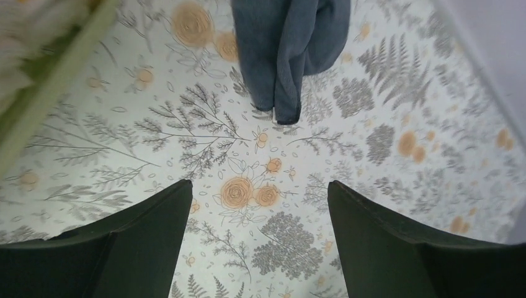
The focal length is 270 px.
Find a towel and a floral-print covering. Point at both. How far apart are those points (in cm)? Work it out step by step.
Towel: at (291, 31), depth ≈ 24.2 cm
Floral-print covering: at (402, 133), depth ≈ 41.7 cm
Offset in the image plane ≈ 21.0 cm
Depth offset = 41.7 - 24.2 = 17.5 cm
Distance = √(offset in the image plane² + depth offset²) = √(21.0² + 17.5²) = 27.3 cm
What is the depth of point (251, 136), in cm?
30.7
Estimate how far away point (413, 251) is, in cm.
6.5
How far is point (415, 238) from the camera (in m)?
0.071
